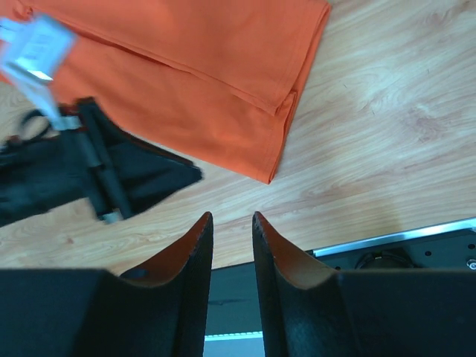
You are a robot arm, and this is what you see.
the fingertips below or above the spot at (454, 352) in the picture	Above.
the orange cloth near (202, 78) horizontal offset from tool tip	Left by 1.5 inches.
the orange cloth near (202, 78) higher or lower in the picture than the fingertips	Higher.
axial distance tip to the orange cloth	9.4 inches.
